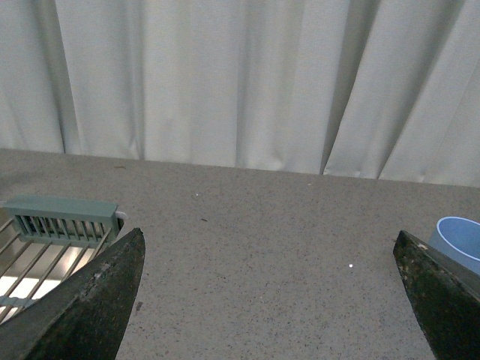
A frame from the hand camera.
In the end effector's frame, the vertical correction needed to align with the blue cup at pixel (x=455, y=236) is 194 mm down.
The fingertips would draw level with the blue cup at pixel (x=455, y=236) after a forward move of 237 mm.
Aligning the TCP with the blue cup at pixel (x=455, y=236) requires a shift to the right.
